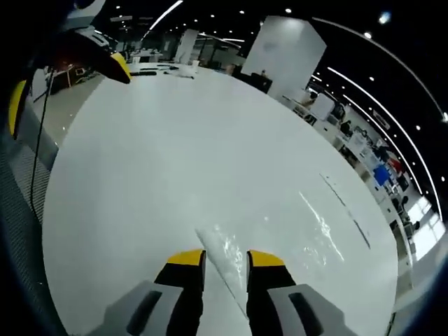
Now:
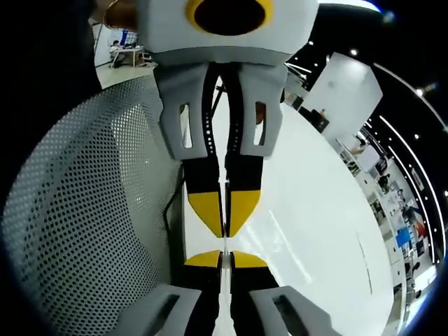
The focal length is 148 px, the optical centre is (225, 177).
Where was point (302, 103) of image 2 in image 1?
[241, 71]
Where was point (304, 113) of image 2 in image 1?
[244, 79]
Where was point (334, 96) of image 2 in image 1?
[273, 56]
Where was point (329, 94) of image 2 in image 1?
[267, 56]
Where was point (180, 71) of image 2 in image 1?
out of view
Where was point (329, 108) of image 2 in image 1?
[269, 68]
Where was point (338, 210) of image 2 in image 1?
[285, 153]
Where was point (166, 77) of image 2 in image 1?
moved
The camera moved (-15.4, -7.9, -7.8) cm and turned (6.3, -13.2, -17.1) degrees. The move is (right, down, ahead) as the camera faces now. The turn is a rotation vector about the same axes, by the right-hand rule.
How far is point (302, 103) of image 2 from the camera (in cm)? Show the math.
In image 1: (241, 71)
Lens distortion: too large to triangulate
Depth ≈ 248.2 cm
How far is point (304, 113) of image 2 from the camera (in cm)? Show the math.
In image 1: (244, 79)
Lens distortion: too large to triangulate
Depth ≈ 220.5 cm
